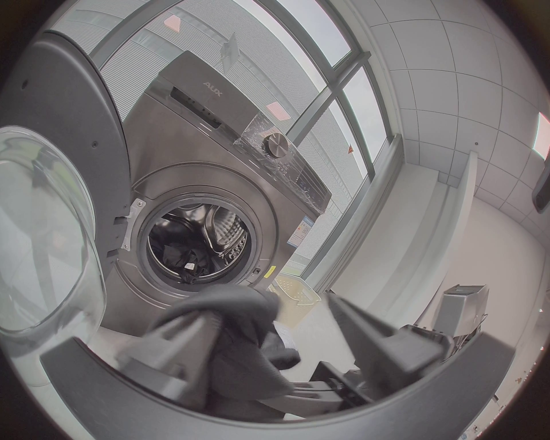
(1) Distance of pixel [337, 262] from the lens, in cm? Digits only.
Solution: 200.2
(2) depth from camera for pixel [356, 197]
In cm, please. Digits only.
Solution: 207.3
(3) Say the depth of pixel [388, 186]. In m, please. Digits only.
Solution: 2.090
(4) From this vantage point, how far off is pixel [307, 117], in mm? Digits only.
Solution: 1072
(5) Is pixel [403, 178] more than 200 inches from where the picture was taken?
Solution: nope
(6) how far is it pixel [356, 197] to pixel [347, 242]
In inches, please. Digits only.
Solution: 27.9
